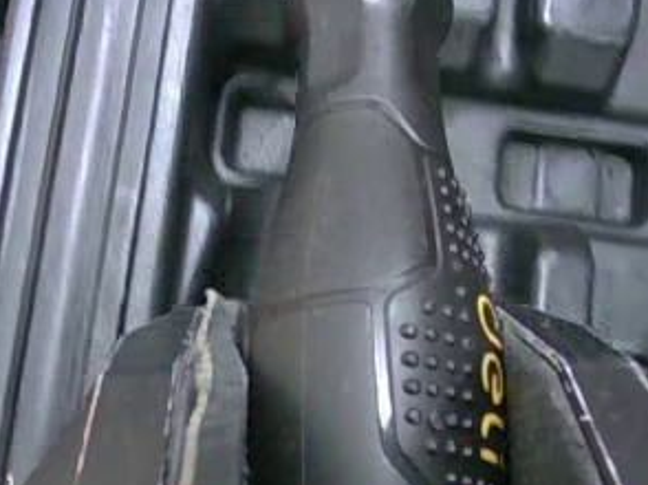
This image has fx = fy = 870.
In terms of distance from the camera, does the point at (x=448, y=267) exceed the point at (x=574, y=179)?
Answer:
no
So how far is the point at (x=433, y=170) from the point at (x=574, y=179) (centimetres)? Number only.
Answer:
5.3
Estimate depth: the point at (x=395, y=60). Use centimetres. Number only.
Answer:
9.6
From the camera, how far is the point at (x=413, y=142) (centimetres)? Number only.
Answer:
9.0
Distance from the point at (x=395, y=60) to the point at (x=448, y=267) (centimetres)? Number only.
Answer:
2.6
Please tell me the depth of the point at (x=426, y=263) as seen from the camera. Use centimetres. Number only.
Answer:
8.2
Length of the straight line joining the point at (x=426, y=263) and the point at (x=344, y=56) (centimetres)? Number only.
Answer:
2.7
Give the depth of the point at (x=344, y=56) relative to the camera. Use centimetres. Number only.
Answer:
9.6
